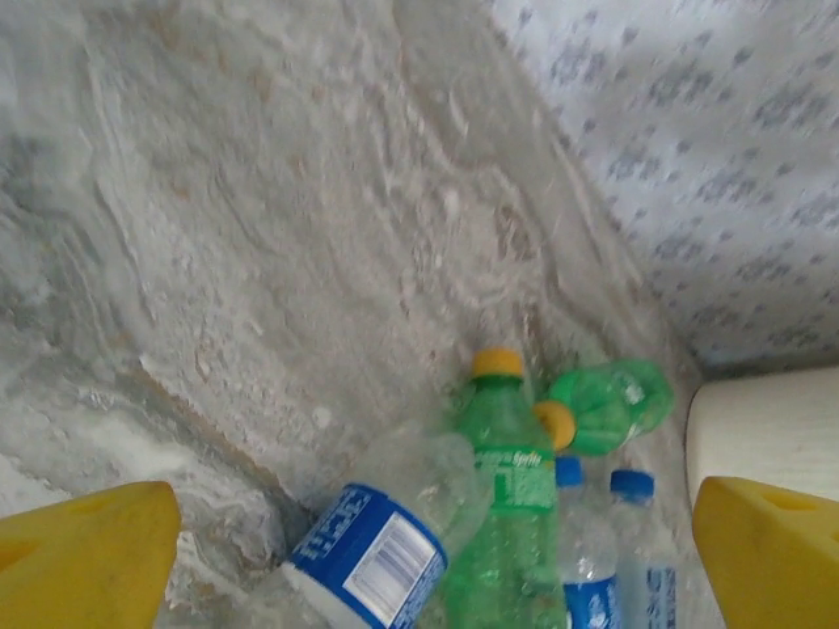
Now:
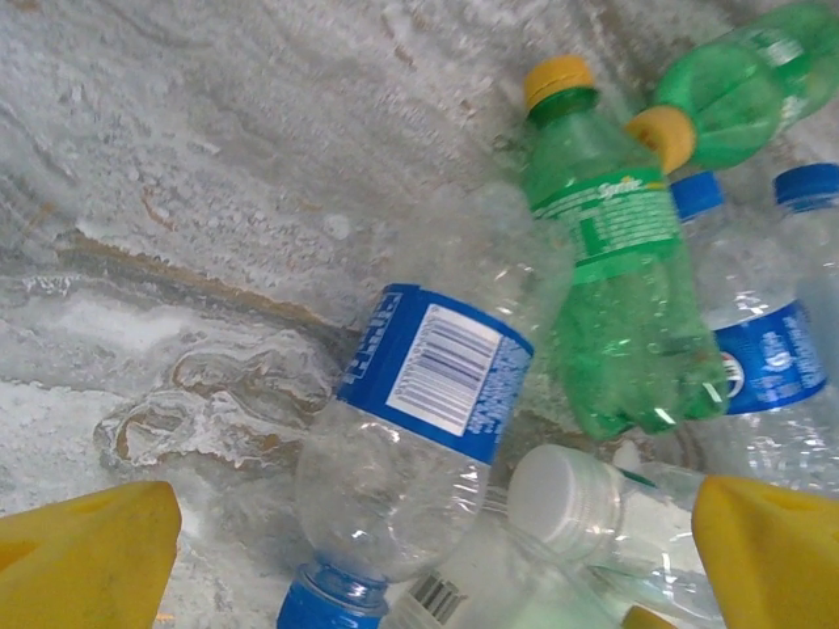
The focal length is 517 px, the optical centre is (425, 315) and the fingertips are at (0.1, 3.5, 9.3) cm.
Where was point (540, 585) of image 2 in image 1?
out of view
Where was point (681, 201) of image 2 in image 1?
[555, 473]
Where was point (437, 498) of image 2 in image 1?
out of view
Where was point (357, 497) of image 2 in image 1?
out of view
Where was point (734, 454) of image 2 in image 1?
out of view
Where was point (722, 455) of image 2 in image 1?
out of view
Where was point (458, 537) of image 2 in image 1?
out of view
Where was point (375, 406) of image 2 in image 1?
[333, 585]
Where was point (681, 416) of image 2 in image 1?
out of view
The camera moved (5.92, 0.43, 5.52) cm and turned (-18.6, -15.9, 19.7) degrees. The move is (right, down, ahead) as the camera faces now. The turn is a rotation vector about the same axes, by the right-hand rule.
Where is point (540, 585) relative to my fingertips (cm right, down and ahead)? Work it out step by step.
Same point in image 1: out of view, so can't triangulate
Depth ≈ 22.3 cm
Right of the camera ≈ 5.0 cm
Down from the camera ≈ 11.8 cm
From the fingertips = (right, down, depth) − fingertips = (5.0, 11.8, 22.3) − (0.1, 3.5, 9.3) = (4.9, 8.3, 13.0) cm
Between the fingers? no
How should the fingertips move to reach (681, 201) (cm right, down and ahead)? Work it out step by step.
Same point in image 1: (555, 473)
Lens distortion: small
Corrected for the turn = (555, 473) rotated by (18.6, 15.9, -19.7) degrees = (737, 228)
Disparity in x = 737 − 681 = 56 px
Pixels from centre = 737 − 425 = 312 px
Depth = (focal length × move right − pixels from centre × move ahead) ÷ disparity = (517 × 5.92 − 312 × 5.52) ÷ 56 = (3060.64 − 1722.24) ÷ 56 = 1338.4 ÷ 56 = 23.9 cm
Right of the camera = (x − centre x) × depth ÷ focal length = (681 − 425) × 23.9 ÷ 517 = 11.8 cm
Down from the camera = (y − centre y) × depth ÷ focal length = (201 − 315) × 23.9 ÷ 517 = -5.3 cm
From the fingertips = (right, down, depth) − fingertips = (11.8, -5.3, 23.9) − (0.1, 3.5, 9.3) = (11.7, -8.8, 14.6) cm
Between the fingers? no
